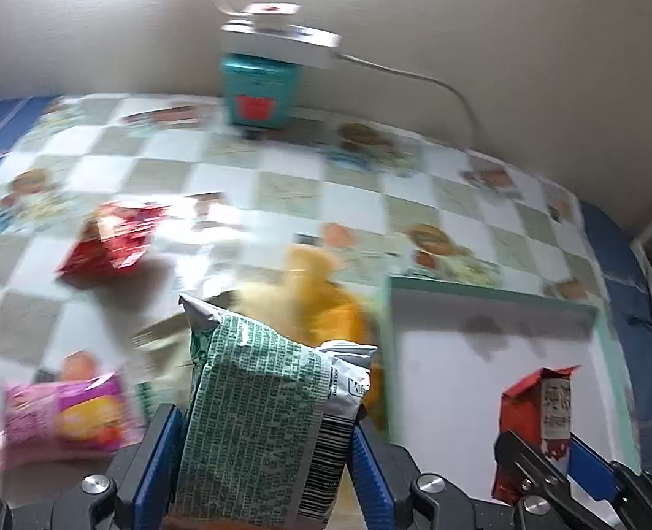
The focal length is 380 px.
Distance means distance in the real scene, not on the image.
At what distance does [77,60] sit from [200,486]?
0.555 m

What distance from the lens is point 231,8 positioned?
0.364 meters

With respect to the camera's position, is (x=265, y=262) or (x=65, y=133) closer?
(x=265, y=262)

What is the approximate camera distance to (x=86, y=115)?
0.395m

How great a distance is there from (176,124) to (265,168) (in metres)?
0.134

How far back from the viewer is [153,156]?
0.367 metres

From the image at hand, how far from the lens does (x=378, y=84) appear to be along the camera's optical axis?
454mm

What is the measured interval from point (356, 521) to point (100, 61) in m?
0.591

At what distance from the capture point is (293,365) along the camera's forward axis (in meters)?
0.106

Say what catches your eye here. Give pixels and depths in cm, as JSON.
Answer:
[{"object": "pink roll-cake packet", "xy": [64, 421], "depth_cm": 16.6}, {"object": "green-and-silver packet", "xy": [265, 416], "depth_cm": 9.9}, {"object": "tablecloth", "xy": [291, 189], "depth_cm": 37.6}]

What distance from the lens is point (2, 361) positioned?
201mm

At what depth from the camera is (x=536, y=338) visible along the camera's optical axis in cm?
34.0

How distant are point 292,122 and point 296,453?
430mm

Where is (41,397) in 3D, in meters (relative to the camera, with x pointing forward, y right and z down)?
(0.169, -0.170, 0.076)

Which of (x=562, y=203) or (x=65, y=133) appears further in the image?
(x=562, y=203)

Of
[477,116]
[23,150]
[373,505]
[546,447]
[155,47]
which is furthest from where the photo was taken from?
[477,116]

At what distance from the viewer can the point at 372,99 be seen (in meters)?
0.471

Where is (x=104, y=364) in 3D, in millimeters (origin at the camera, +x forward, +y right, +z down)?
(227, -156, 68)
